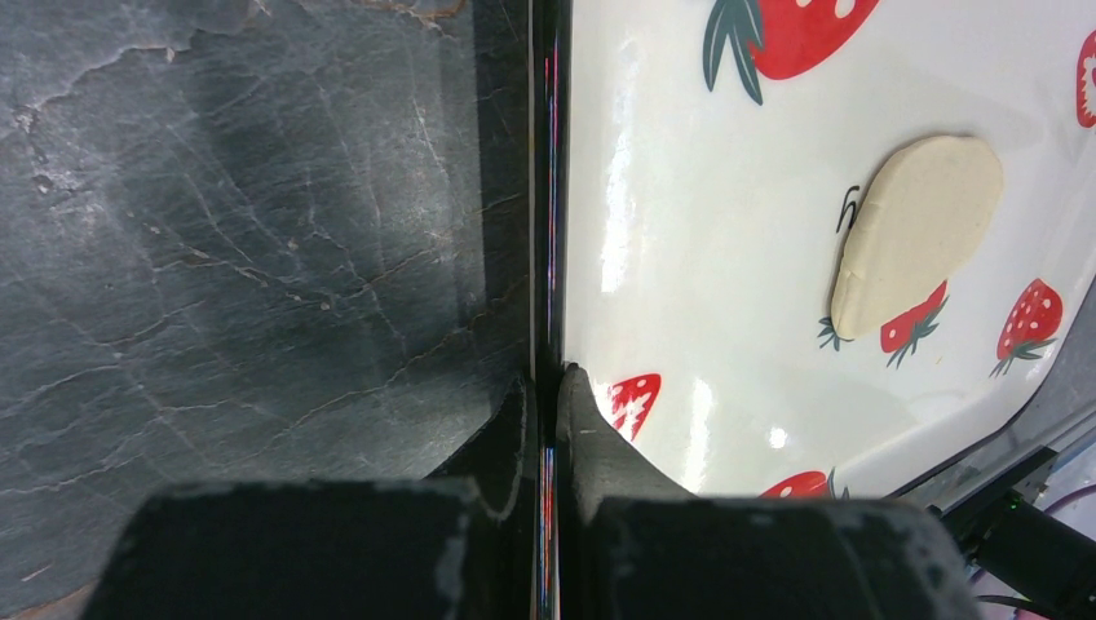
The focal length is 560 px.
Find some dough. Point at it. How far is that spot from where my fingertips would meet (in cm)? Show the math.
Where the fingertips would meet: pixel (549, 381), depth ≈ 14.9 cm
Dough: pixel (937, 186), depth ≈ 20.7 cm
Ahead = object depth - fingertip depth = 20.7 - 14.9 = 5.8 cm
Right of the fingertips ≈ 14.4 cm
Down from the fingertips ≈ -6.5 cm
Straight-line distance = √(ahead² + right² + down²) = √(5.8² + 14.4² + (-6.5)²) = 16.8 cm
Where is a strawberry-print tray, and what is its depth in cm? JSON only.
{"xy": [751, 100], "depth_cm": 15.1}
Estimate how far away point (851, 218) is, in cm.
19.7
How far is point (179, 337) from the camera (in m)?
0.105
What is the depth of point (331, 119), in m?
0.104
